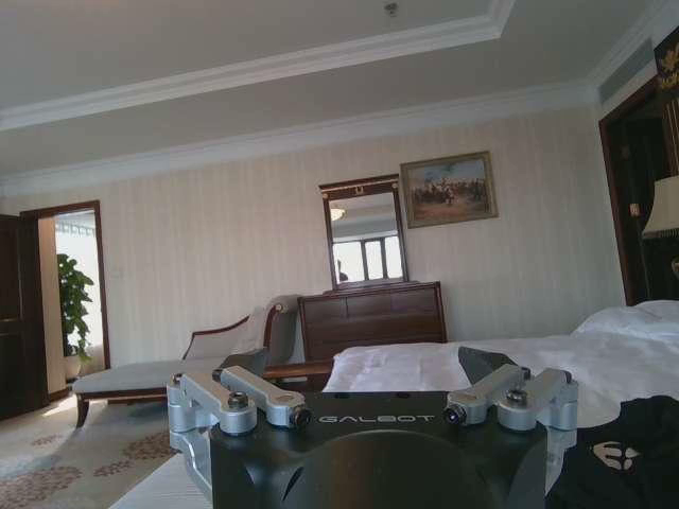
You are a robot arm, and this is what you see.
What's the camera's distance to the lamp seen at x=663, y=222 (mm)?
2270 millimeters.
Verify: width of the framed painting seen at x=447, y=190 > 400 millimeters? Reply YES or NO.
YES.
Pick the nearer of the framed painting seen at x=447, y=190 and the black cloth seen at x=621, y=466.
The black cloth.
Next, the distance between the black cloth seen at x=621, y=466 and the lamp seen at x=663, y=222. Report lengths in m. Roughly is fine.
2.33 meters.
